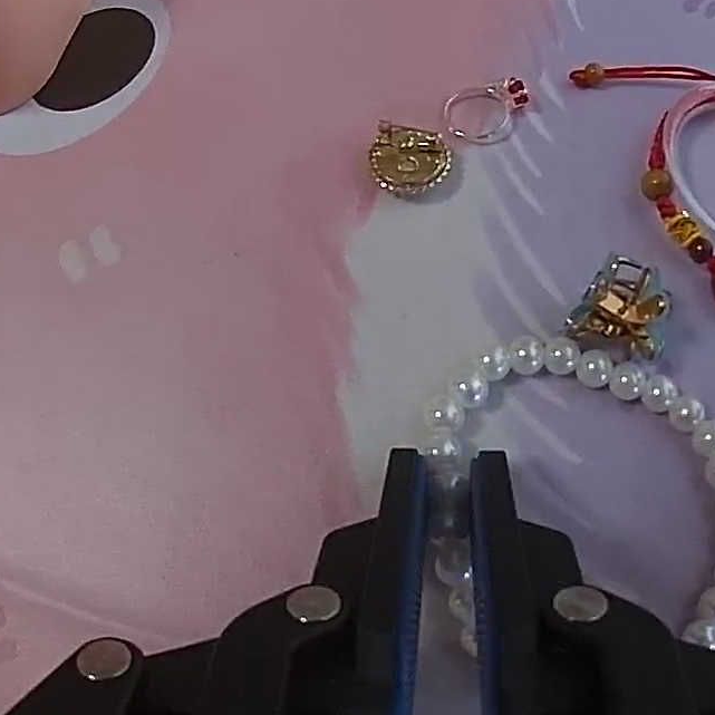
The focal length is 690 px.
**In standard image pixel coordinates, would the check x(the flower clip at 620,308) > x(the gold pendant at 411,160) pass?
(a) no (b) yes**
b

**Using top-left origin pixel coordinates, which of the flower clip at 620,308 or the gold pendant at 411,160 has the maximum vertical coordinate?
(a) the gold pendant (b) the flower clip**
b

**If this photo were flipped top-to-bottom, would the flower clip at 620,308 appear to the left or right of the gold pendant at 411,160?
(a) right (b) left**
a

